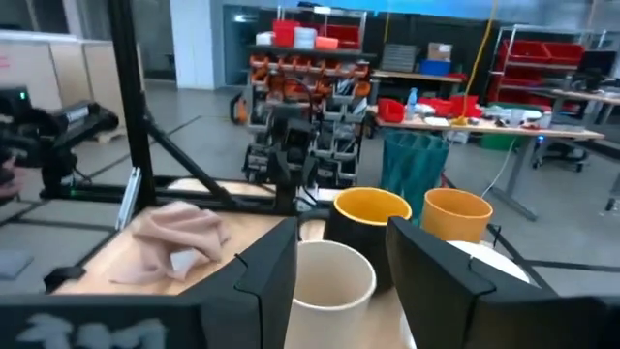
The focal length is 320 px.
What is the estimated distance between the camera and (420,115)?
2.426m

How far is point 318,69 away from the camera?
217.9 centimetres

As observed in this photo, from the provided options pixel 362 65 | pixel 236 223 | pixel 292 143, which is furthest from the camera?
pixel 362 65

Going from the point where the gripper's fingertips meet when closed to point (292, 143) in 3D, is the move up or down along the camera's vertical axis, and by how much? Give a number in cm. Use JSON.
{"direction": "up", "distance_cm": 8.2}

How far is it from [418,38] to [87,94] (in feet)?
13.526

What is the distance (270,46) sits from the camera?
2.184m

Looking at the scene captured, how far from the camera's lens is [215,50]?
16.924ft

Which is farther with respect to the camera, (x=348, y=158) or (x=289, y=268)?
(x=348, y=158)

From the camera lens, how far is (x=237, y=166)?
10.354ft

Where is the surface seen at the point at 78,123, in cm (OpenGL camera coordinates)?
(-64.6, 14.6, -86.2)

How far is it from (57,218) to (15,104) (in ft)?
7.054

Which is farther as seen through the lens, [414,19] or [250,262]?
[414,19]

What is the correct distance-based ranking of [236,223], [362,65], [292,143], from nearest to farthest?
[292,143] → [236,223] → [362,65]

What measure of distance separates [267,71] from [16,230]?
2097 millimetres

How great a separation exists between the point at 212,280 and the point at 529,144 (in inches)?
133.04

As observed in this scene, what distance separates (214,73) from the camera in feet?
17.224

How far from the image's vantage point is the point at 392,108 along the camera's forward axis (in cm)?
232.5

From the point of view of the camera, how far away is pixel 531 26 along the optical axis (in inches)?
166.00

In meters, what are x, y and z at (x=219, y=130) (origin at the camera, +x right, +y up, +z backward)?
(-1.277, 0.632, -4.332)

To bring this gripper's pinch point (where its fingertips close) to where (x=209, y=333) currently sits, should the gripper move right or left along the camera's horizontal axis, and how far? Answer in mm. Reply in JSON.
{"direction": "left", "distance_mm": 23}

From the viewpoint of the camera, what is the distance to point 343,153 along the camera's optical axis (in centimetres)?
242.3

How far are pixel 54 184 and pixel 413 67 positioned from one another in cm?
426.3

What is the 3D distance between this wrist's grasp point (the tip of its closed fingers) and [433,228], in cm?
29.6

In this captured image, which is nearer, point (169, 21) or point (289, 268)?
point (289, 268)

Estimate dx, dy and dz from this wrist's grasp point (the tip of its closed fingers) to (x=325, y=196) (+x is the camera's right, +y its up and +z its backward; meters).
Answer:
(0.027, -0.039, -0.791)

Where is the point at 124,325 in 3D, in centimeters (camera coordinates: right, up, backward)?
(-2.1, -1.7, -3.5)

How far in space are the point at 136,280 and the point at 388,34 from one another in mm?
4571
